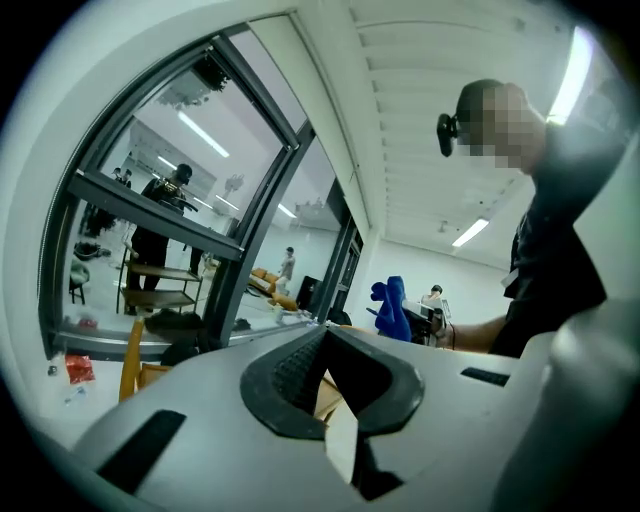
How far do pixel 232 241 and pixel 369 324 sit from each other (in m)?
3.32

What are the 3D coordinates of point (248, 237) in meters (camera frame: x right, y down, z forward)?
(-0.440, -0.093, 0.829)

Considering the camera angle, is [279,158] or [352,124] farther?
[352,124]

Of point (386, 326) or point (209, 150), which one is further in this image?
point (209, 150)

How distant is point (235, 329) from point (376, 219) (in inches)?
117.26

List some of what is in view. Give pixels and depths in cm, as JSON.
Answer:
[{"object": "blue cloth", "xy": [389, 309], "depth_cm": 27.7}]

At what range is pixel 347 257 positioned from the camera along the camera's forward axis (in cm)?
255.8

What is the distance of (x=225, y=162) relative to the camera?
0.63 m

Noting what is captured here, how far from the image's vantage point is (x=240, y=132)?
63.0 centimetres

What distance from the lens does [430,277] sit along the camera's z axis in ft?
10.63

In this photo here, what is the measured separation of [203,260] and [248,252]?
1.173ft

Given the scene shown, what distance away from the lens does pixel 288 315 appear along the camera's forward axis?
2024 millimetres

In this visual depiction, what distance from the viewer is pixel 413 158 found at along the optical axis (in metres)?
1.66

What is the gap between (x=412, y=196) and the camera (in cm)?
230.6

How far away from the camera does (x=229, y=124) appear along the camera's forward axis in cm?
55.9

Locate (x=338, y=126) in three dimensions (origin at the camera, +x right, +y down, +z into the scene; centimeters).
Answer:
(14.6, -126.4, 123.9)

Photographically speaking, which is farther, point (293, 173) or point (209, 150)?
point (293, 173)

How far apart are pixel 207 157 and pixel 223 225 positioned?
361 millimetres
